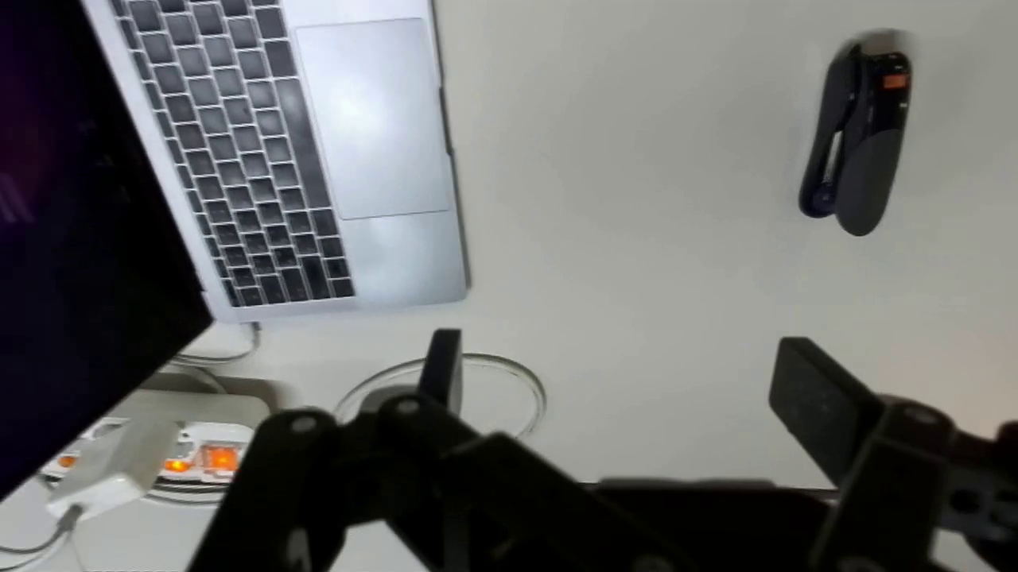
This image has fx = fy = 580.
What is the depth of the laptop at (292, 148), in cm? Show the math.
True span ≈ 21.1 cm
Edges: (151, 162), (446, 133)
Span in pixels = sqrt((446 - 151)^2 + (162 - 133)^2) = 296 px
Distance = focal length * true span / span in pixels = 580 * 21.1 / 296 = 41.3 cm
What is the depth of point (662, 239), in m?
0.501
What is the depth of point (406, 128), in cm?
42.2
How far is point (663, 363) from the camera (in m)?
0.580
